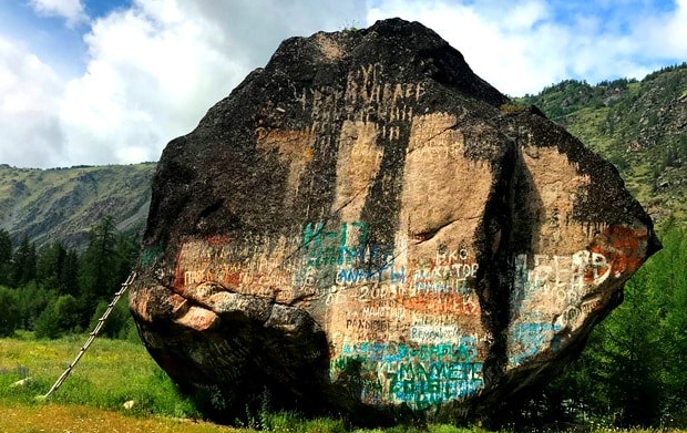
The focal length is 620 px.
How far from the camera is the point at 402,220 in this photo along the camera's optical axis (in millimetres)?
17299

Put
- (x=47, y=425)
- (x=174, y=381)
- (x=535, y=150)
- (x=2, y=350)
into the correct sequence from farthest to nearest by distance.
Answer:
(x=2, y=350) > (x=174, y=381) > (x=535, y=150) > (x=47, y=425)

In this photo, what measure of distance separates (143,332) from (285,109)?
8161 mm

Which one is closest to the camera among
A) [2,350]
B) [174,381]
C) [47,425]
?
[47,425]

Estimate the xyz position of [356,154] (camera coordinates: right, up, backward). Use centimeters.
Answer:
(38, 184, -1834)

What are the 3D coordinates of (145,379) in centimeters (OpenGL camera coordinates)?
(-693, -572, -2210)

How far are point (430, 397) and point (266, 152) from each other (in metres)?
8.62

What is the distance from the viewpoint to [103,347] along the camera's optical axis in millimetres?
44393

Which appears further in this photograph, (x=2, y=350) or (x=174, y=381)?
(x=2, y=350)

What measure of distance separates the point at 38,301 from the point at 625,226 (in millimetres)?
64610

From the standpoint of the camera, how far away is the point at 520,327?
16139 millimetres

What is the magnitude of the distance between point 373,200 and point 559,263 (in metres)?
5.36

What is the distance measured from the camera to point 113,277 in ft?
231

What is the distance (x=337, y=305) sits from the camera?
17.1m

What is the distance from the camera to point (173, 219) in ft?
63.7

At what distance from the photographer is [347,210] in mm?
17860

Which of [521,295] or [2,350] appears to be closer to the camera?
[521,295]

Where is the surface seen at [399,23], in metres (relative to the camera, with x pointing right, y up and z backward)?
(1.78, 6.12, -19.62)

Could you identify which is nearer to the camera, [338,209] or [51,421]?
[51,421]

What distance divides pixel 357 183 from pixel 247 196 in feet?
10.9

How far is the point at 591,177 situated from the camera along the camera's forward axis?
16.6 m

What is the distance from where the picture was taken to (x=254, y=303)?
17.3 metres

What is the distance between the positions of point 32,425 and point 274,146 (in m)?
9.64
